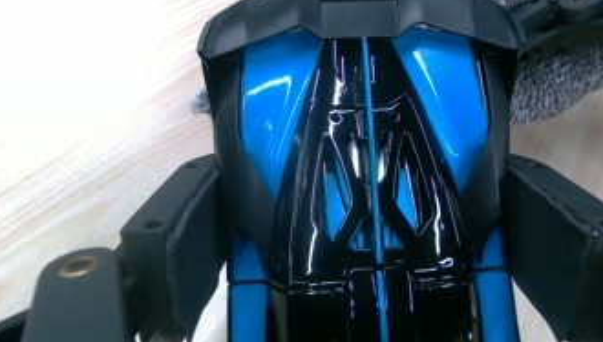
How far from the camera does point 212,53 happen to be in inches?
3.17

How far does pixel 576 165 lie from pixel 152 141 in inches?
8.17

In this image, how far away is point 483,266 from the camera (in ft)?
0.241

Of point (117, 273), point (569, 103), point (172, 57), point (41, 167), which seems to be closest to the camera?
point (117, 273)

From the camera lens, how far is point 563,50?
123mm

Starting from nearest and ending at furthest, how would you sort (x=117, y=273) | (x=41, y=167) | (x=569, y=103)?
(x=117, y=273), (x=569, y=103), (x=41, y=167)

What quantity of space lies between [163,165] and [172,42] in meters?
0.080

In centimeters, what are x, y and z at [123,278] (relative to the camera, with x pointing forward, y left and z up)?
(6.3, 2.7, -1.7)

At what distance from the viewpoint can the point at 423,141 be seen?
0.243ft

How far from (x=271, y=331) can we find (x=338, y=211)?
0.080ft

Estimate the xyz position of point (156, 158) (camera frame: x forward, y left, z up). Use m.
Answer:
(0.170, 0.061, 0.006)

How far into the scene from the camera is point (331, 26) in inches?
3.03

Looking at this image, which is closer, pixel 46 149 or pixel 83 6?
pixel 46 149

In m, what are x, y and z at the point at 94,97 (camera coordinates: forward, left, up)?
(0.185, 0.095, 0.034)

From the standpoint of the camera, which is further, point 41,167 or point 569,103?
point 41,167

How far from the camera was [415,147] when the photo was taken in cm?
7.4

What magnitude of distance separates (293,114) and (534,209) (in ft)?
0.160

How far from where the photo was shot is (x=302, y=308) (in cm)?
7.1

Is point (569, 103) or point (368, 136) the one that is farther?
point (569, 103)

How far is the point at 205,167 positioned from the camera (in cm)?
8.7

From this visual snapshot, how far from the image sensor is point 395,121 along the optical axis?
75 millimetres

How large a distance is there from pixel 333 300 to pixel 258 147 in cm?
3.2
